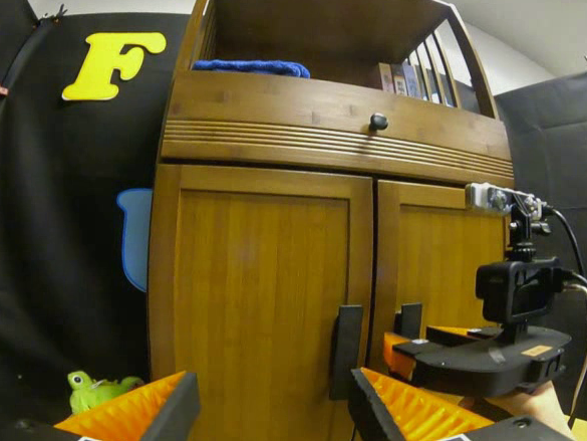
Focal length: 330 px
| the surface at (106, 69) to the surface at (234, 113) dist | 711 mm |
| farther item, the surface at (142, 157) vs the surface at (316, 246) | The surface at (142, 157) |
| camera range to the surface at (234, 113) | 402 mm |
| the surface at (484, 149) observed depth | 464 mm |
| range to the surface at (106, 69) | 766 mm |
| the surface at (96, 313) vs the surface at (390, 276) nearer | The surface at (390, 276) |
